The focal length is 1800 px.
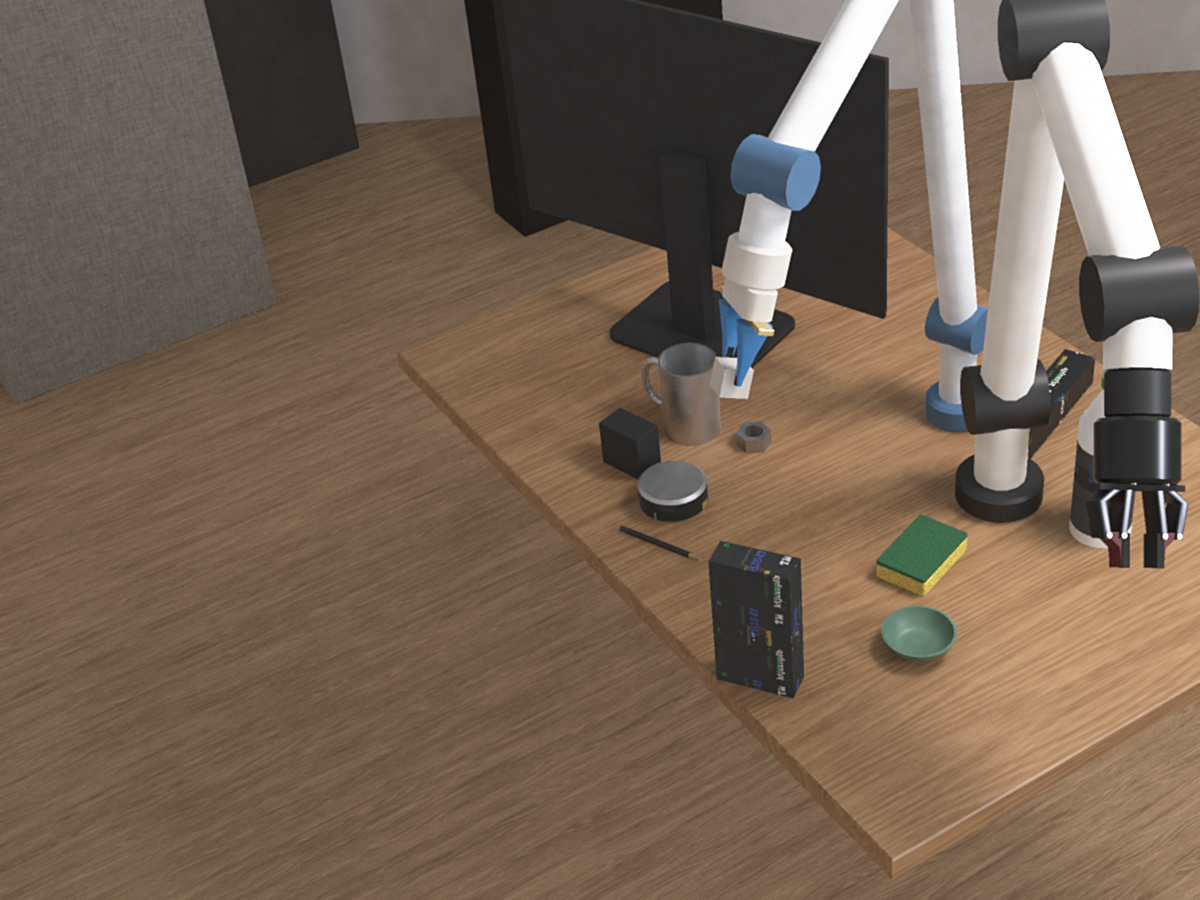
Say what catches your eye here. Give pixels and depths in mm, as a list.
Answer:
- sponge [921,555]: 2051 mm
- can [672,491]: 2168 mm

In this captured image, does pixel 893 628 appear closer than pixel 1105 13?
No

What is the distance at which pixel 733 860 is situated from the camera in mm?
2880

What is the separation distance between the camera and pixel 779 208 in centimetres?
171.5

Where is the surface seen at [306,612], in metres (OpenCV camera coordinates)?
(-0.562, 0.311, 3.437)

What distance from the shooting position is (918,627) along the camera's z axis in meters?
1.990

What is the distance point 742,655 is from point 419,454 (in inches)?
77.18

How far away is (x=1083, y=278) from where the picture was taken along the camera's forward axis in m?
1.654

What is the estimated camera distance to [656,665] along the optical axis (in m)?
3.240

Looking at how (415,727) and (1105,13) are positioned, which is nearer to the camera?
(1105,13)

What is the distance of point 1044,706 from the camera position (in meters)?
1.889

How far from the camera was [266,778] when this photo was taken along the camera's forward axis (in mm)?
3110

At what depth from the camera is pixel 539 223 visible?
14.605ft

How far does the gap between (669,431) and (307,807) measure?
1144 millimetres

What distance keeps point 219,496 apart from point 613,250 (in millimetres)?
1187

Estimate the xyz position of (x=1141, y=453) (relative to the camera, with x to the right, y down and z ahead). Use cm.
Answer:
(48.0, 0.3, 159.1)

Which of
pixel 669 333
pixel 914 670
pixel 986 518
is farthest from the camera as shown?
pixel 669 333

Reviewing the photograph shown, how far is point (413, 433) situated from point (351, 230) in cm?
90.2
